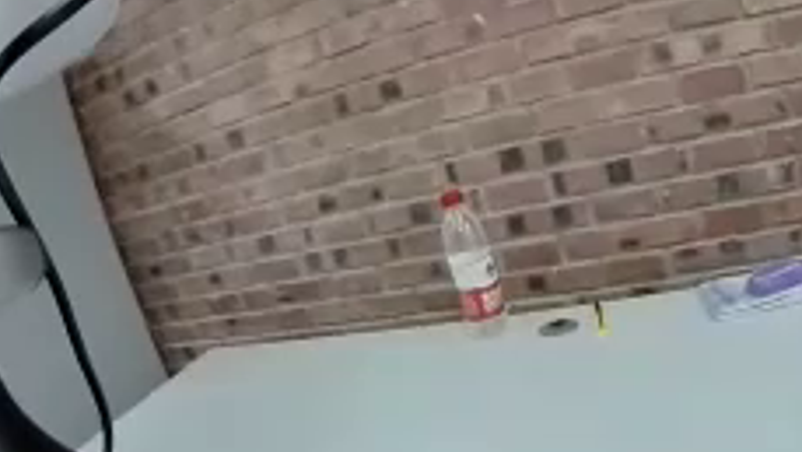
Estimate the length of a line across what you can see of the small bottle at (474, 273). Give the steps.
Physical span ≈ 20.3 cm
Edge pixels: (448, 188), (489, 322)
Span in pixels = √((489 − 448)² + (322 − 188)²) = 140 px
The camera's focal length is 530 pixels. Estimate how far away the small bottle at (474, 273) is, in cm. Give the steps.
Depth = focal length × physical span / span in pixels = 530 × 20.3 / 140 = 76.8 cm
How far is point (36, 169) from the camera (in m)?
0.991
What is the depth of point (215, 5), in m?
0.989
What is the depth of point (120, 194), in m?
1.209
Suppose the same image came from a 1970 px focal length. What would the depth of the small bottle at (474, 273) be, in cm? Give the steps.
Depth = focal length × physical span / span in pixels = 1970 × 20.3 / 140 = 285.6 cm
